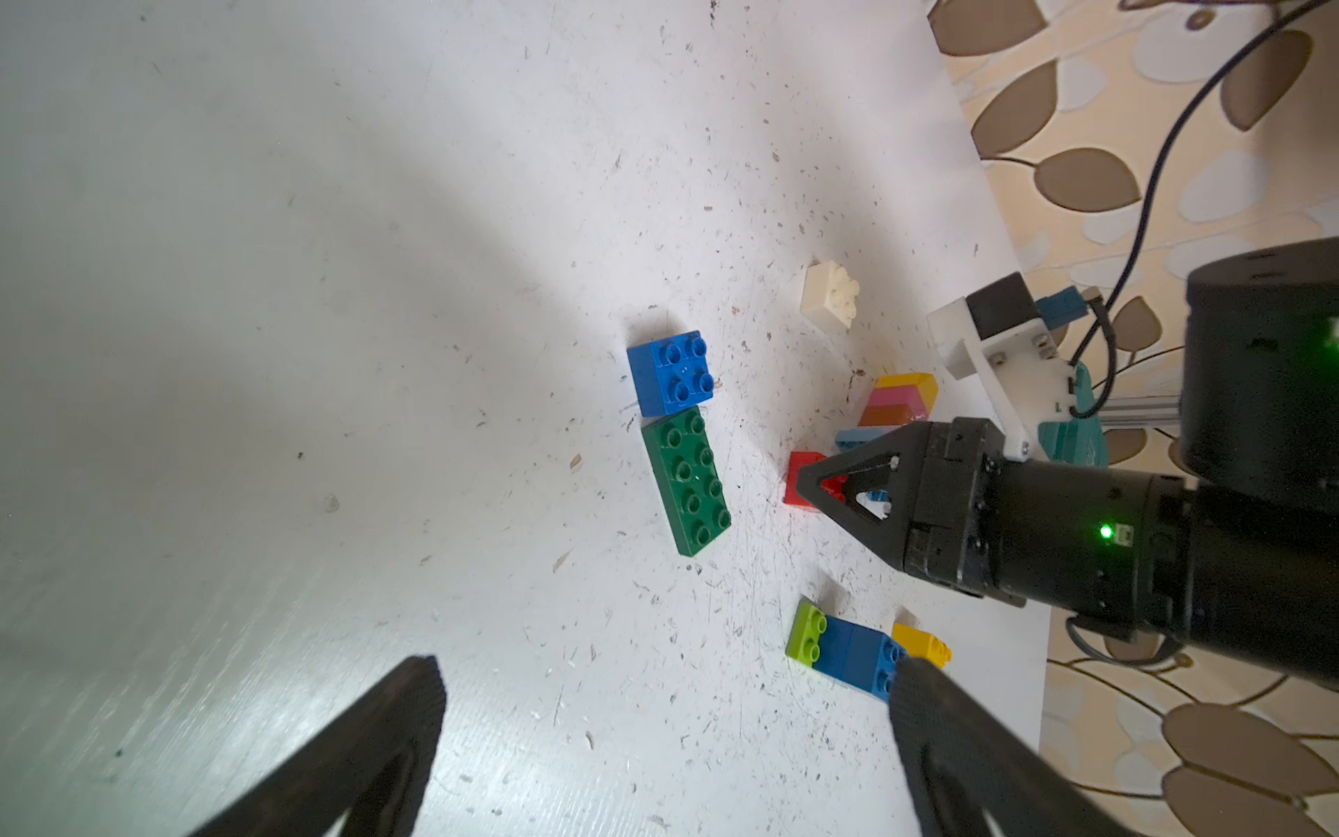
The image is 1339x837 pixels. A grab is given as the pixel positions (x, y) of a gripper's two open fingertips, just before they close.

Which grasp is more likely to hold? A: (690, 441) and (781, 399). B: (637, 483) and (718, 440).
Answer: B

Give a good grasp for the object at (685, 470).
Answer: [[647, 480], [712, 442]]

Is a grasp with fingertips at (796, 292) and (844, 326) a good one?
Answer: Yes

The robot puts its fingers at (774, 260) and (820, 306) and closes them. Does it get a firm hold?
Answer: No

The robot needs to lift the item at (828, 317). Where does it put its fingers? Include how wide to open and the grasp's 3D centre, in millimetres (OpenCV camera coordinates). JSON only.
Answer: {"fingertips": [[789, 275], [849, 340]], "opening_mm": 75, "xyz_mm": [104, -68, 312]}

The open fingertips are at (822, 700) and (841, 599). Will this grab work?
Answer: Yes

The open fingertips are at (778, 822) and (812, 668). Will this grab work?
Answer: No

